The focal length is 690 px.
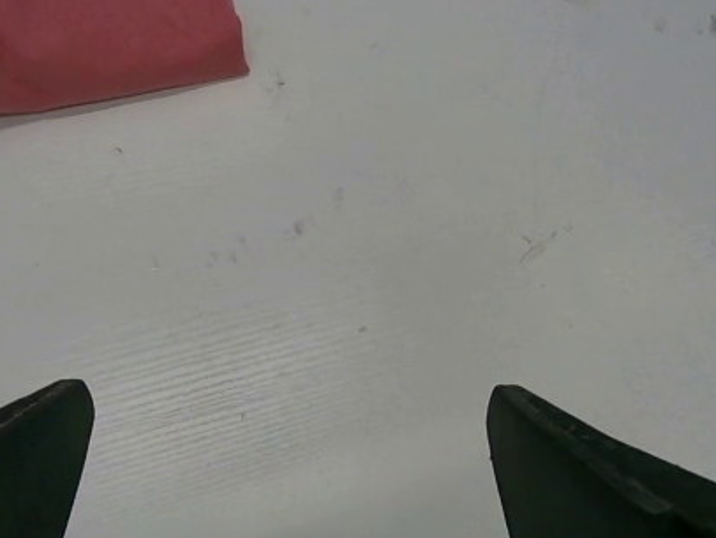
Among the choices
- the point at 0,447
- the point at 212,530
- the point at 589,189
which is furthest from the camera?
the point at 589,189

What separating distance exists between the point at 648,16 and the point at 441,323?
24.2cm

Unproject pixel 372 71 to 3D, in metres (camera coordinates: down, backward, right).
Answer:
(-0.111, -0.400, 0.008)

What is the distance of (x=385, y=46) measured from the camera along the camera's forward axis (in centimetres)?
40.6

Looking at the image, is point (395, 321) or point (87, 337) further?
point (395, 321)

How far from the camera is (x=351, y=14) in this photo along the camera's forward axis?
0.41m

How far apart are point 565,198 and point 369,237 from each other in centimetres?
11.5

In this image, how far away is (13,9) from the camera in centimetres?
32.4

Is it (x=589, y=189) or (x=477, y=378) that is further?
(x=589, y=189)

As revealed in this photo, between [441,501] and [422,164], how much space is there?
0.589 ft

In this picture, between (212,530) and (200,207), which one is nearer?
(212,530)

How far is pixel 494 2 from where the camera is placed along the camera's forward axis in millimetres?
429

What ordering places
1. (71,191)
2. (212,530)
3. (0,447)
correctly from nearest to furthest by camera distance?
(0,447), (212,530), (71,191)

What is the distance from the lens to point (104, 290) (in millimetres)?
337

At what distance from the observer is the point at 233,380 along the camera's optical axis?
0.34 metres

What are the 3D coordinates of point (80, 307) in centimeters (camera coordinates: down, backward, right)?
(1.9, -33.2, -13.7)

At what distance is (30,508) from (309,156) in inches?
11.16

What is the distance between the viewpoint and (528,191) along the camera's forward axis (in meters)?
0.40

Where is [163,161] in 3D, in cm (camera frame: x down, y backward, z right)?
(-5.6, -36.2, -10.3)

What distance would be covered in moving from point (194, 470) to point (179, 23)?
224 mm

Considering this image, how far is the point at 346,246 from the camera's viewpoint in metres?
0.37

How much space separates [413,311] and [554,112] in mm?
150

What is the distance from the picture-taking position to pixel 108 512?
30.6 cm
